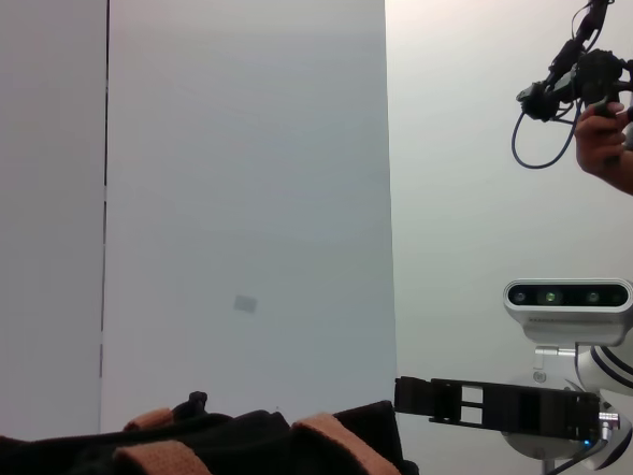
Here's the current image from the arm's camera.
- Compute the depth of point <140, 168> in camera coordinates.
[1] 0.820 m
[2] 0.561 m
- [1]
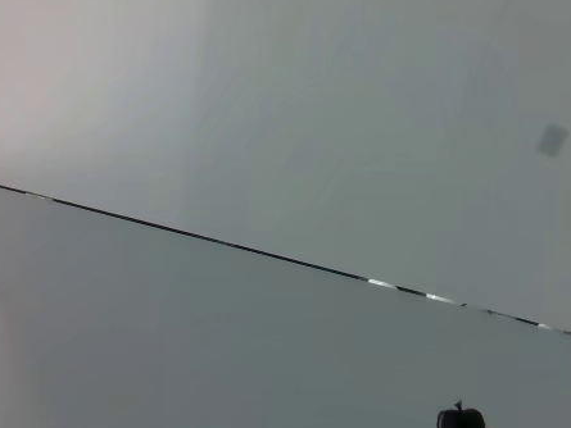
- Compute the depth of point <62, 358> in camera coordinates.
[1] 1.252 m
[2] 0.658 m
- [2]
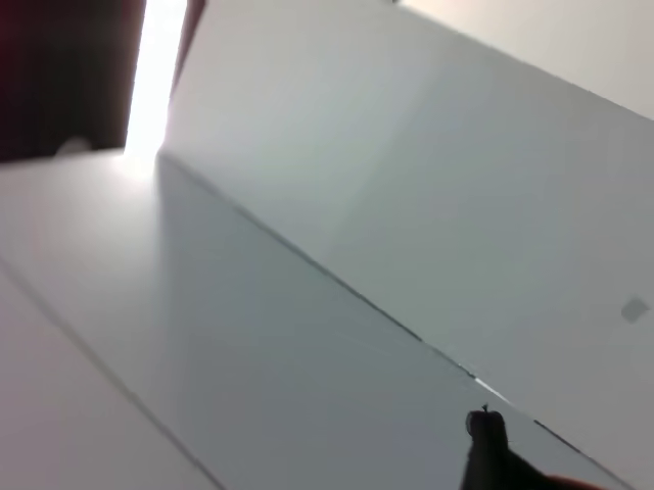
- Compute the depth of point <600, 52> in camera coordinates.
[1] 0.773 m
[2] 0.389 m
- [1]
